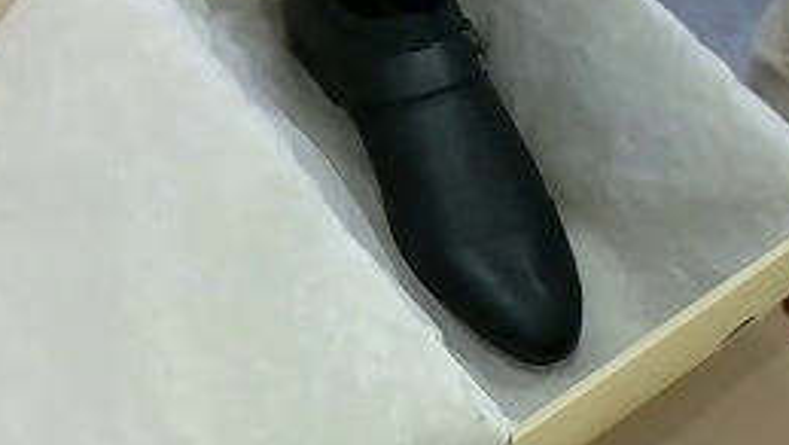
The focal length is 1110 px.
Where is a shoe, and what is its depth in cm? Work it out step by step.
Position in the image: (376, 22)
Opposite edges: (375, 167), (499, 100)
Apparent size = √((499 - 375)² + (167 - 100)²) = 141 px
Physical size ≈ 7.1 cm
Depth = focal length · physical size / apparent size = 1110 · 7.1 / 141 = 55.9 cm
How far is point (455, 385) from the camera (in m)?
0.41
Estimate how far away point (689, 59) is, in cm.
51.7
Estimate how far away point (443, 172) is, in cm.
53.6
